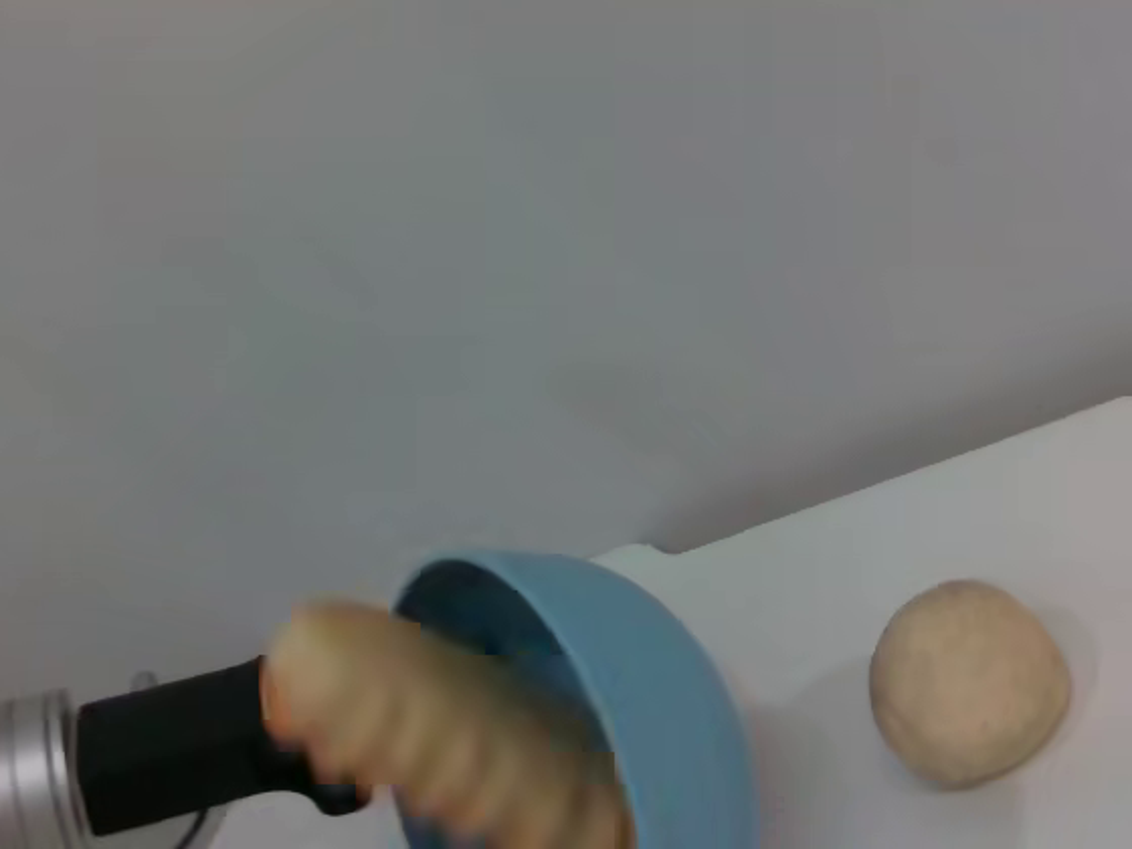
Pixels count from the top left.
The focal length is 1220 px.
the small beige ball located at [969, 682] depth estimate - 14.2 inches
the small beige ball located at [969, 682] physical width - 2.3 inches
